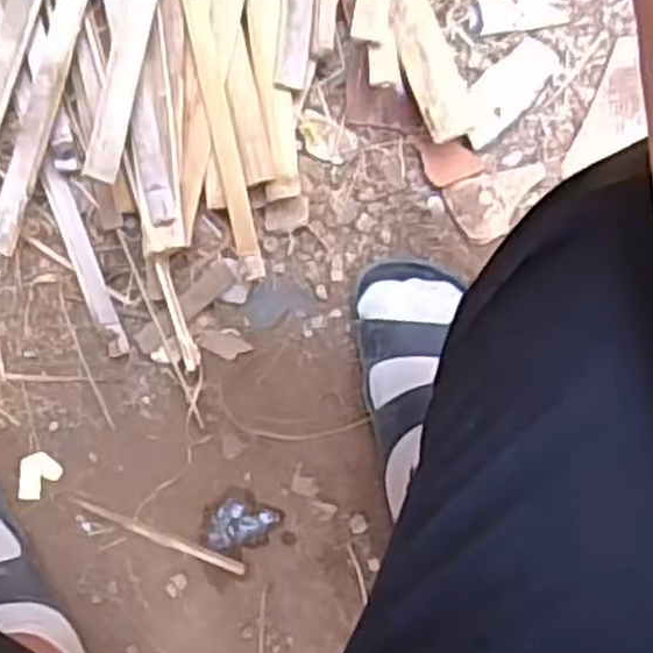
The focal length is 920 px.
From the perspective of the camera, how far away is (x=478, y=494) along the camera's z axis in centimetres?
33.8

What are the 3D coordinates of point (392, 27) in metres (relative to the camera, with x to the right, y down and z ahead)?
(0.048, -0.218, 0.704)

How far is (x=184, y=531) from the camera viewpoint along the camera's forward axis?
2.314 feet

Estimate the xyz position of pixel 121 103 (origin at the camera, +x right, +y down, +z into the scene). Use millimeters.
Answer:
(-147, -158, 673)

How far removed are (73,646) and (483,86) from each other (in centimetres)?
52.1

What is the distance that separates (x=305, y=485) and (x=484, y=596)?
15.94 inches

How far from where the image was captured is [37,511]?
70.1 centimetres

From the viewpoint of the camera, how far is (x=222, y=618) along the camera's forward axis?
69.4 centimetres

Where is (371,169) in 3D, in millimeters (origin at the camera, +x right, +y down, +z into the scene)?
(35, -123, 748)

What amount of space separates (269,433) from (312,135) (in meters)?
0.237

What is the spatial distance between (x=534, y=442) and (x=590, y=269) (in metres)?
0.062

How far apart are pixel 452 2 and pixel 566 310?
497 mm

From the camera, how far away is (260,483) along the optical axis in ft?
2.366

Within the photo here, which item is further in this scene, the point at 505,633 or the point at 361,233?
the point at 361,233

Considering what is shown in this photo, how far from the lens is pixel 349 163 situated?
0.746 meters

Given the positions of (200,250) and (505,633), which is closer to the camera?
(505,633)

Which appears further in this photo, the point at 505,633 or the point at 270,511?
the point at 270,511

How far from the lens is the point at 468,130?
2.391ft

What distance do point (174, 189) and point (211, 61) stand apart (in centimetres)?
10.5

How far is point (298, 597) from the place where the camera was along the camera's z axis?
0.704 metres

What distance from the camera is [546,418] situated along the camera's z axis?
12.58 inches
